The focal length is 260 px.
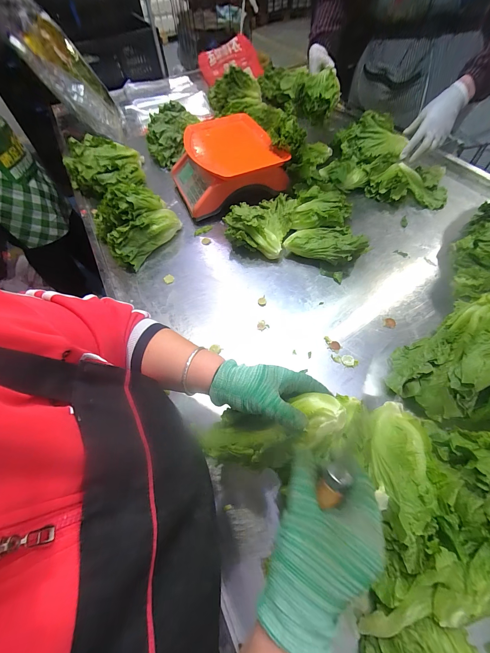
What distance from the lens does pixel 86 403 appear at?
205 mm

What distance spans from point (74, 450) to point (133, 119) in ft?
4.532

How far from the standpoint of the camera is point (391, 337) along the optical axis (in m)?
0.530

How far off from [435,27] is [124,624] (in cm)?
126.8

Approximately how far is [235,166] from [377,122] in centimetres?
44.2

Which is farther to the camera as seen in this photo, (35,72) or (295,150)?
(35,72)

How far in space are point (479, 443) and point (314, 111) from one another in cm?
92.2

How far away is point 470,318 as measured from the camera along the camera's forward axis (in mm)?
407

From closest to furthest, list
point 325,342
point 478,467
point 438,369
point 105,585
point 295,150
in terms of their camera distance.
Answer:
point 105,585 < point 478,467 < point 438,369 < point 325,342 < point 295,150

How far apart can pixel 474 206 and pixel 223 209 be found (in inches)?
27.55

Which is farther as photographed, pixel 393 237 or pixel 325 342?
pixel 393 237

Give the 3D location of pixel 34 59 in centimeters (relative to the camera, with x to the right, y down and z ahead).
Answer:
(-60.7, -76.9, 74.7)

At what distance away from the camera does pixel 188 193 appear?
0.743m

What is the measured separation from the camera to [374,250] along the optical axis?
0.661 metres

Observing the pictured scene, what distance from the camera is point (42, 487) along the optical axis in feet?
0.529

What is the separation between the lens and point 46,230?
113.3 centimetres

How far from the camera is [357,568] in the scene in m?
0.173

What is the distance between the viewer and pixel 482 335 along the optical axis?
0.398 m

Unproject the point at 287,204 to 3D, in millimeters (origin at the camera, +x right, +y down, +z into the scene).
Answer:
(114, -323, 688)

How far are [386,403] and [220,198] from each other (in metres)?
0.618

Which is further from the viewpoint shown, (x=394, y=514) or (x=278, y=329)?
(x=278, y=329)

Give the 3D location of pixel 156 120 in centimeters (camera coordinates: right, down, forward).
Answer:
(-31.5, -73.6, 92.6)

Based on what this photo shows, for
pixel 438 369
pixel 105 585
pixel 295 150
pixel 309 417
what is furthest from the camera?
pixel 295 150
